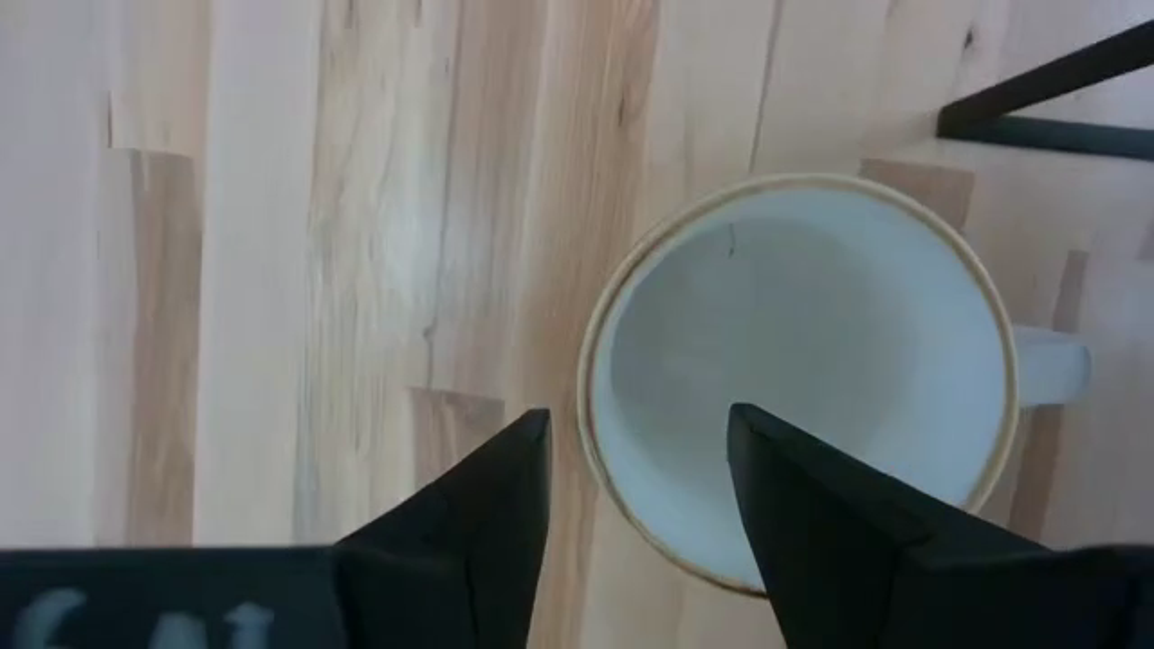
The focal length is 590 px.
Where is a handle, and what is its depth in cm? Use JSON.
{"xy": [1052, 352], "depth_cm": 23.9}
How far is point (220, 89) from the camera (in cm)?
23.3
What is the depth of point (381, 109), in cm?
23.3
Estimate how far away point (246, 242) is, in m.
0.240
